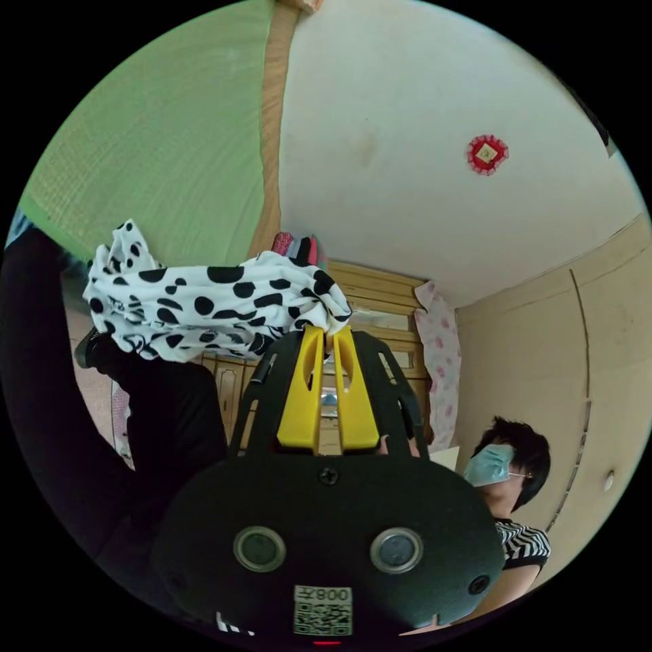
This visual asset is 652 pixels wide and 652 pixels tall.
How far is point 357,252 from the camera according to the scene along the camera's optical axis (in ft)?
5.890

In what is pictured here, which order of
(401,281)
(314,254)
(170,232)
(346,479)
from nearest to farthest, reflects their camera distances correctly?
1. (346,479)
2. (170,232)
3. (314,254)
4. (401,281)

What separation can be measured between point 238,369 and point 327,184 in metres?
1.573

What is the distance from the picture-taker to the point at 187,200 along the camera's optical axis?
271 mm

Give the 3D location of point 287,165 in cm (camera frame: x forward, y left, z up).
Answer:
(88.8, 25.3, 102.6)

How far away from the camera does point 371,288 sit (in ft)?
6.457

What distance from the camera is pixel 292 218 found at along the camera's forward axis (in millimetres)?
1363

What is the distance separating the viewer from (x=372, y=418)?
6.9 cm

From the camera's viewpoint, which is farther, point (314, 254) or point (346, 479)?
point (314, 254)

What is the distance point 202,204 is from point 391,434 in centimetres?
54.6

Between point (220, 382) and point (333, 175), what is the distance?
1.788 metres

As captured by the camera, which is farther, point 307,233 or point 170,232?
point 307,233

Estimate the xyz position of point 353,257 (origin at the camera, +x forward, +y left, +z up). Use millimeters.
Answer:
(1870, -255, 776)

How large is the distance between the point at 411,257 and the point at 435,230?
1.481 feet

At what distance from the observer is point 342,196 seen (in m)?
1.134

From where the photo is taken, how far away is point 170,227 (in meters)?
0.255

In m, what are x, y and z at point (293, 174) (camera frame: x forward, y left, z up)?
(0.965, 0.229, 1.010)

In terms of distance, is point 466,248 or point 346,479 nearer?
point 346,479

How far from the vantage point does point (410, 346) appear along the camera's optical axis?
6.451 feet

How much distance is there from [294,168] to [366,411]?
4.487 feet

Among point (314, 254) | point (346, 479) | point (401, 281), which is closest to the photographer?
point (346, 479)

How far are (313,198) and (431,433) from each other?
236.8 centimetres

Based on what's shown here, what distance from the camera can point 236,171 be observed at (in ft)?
1.418
